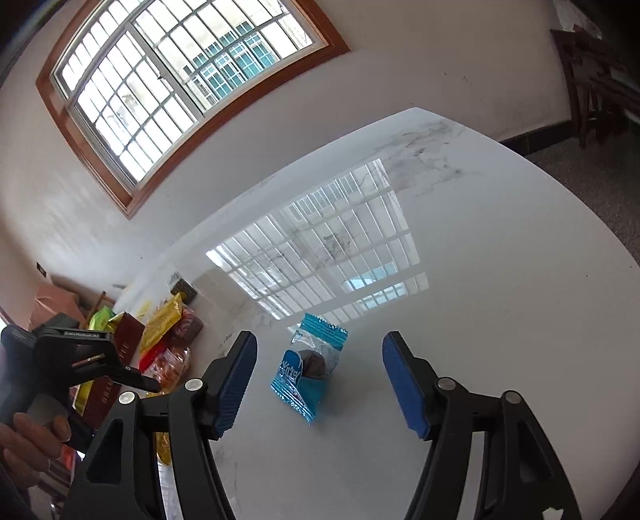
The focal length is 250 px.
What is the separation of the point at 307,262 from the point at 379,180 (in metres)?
0.132

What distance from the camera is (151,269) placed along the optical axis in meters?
0.681

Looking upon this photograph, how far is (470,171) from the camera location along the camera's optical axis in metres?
0.194

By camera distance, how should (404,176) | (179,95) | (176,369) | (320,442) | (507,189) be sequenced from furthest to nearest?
(179,95)
(404,176)
(176,369)
(507,189)
(320,442)

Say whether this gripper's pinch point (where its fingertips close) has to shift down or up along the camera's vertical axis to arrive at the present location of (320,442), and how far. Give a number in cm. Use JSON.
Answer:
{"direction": "down", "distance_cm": 5.7}

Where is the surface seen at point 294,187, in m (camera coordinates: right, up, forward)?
(-0.041, 0.142, 0.398)

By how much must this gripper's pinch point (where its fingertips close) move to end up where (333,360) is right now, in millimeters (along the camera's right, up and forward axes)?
(7, -13, 2)

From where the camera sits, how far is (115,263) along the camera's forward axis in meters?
1.419

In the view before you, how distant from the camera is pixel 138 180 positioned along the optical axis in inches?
48.01

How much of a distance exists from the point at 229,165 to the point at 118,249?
3.658 feet

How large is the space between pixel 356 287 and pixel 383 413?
0.092 meters

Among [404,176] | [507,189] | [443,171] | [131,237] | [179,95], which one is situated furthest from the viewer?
[131,237]

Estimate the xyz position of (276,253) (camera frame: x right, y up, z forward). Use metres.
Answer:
(-0.047, 0.021, 0.274)

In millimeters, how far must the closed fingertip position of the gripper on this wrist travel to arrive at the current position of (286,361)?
24

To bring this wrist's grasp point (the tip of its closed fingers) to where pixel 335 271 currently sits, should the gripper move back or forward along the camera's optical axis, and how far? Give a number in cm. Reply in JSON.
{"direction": "forward", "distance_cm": 7.2}

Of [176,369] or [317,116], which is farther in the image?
[317,116]

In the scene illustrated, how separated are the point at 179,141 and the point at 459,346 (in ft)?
4.718

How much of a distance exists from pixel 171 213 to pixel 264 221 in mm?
1157

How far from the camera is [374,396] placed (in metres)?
0.116

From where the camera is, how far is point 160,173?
3.398 ft

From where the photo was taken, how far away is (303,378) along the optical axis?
12.4 centimetres

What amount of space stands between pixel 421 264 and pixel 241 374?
0.431 ft

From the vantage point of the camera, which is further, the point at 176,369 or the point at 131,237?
the point at 131,237

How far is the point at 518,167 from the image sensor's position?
161 millimetres

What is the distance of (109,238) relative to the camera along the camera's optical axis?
127.2cm

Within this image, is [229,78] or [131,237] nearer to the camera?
[229,78]

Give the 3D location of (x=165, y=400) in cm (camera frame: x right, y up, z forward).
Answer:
(-5.4, -4.5, 6.6)
